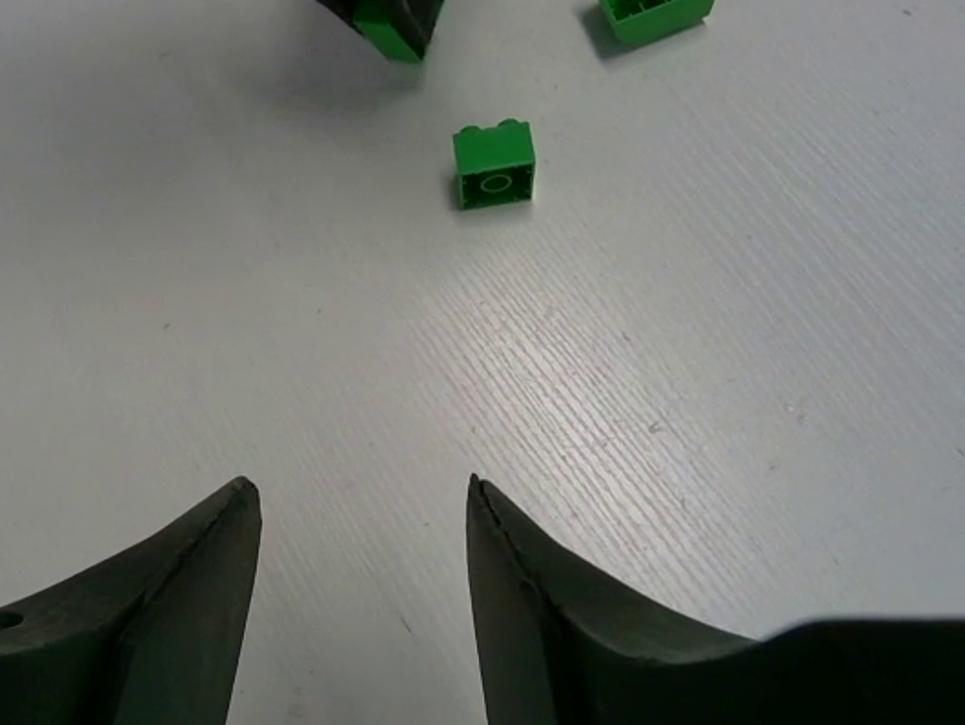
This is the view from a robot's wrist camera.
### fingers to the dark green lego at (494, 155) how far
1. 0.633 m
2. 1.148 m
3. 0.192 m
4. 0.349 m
3.

